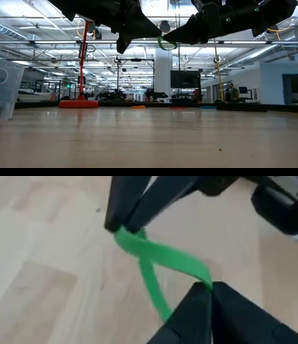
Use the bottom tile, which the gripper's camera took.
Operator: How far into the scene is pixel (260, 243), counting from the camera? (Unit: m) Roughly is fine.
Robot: About 0.42 meters.
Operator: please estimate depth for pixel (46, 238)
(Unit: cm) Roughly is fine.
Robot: About 33 centimeters.
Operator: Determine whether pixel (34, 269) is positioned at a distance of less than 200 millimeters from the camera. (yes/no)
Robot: No.
